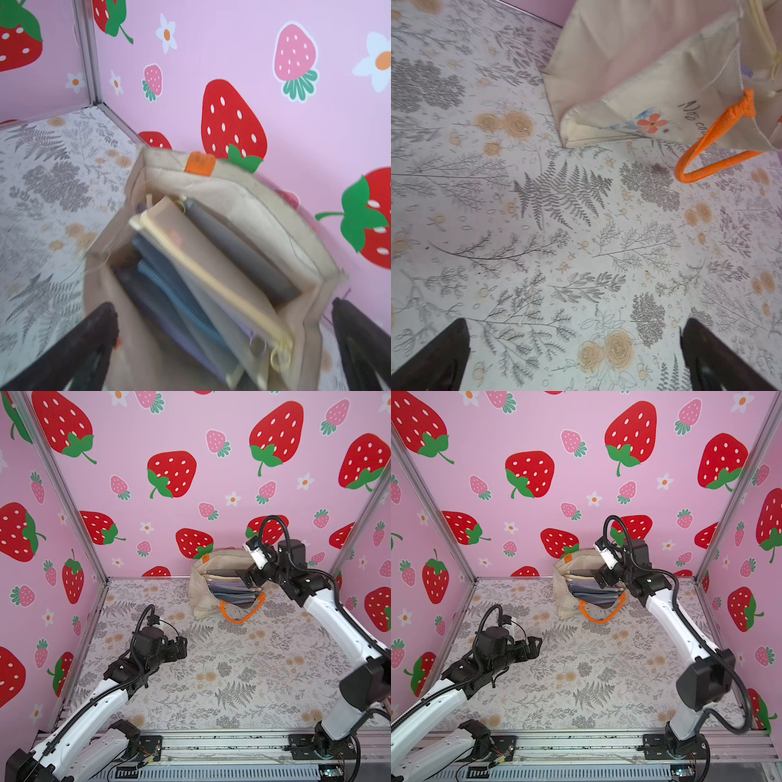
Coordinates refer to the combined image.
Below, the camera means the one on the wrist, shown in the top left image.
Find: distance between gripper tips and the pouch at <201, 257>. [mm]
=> 179
